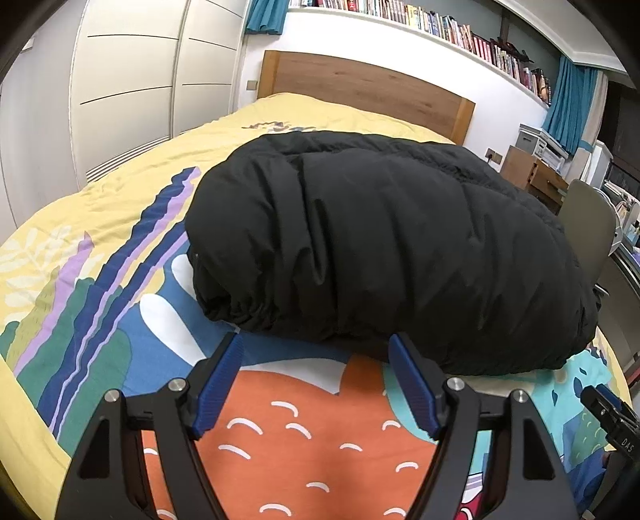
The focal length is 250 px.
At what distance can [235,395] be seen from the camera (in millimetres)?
150

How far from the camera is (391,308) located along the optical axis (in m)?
0.139

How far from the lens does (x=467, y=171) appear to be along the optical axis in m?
0.173

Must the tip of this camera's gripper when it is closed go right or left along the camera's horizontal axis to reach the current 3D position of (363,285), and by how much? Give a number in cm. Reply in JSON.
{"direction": "right", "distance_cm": 2.6}

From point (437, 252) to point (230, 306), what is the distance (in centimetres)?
14.7

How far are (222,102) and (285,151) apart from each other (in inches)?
68.61

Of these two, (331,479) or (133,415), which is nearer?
(133,415)

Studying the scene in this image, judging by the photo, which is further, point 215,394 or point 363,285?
point 363,285

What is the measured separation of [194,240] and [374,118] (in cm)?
148.9

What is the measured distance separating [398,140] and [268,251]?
0.160 metres

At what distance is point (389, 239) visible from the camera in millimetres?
136

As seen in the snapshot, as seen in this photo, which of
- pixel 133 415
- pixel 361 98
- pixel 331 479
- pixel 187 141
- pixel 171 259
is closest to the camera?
pixel 133 415

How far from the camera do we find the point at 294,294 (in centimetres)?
14.2

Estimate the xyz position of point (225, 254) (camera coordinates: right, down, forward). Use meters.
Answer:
(-0.054, -0.009, 0.139)

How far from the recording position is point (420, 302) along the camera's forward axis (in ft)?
0.447

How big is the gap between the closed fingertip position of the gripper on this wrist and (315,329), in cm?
2.8

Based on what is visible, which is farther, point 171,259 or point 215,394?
point 171,259

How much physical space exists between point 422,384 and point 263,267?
10.4 centimetres

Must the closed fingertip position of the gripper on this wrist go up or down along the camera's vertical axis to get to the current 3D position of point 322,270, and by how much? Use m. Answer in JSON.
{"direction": "up", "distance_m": 0.034}

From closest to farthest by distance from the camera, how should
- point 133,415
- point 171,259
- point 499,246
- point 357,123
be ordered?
point 133,415 < point 499,246 < point 171,259 < point 357,123

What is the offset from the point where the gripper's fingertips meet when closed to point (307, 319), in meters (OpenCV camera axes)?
(-0.005, -0.004, 0.022)

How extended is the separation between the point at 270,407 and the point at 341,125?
1249 mm

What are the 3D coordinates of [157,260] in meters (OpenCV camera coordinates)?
(-0.170, -0.010, 0.224)

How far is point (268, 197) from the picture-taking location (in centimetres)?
14.6

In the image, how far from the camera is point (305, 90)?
1.409 metres

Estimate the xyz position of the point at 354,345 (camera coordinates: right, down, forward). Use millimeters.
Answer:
(26, 53, 166)

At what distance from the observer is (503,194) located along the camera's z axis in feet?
0.499
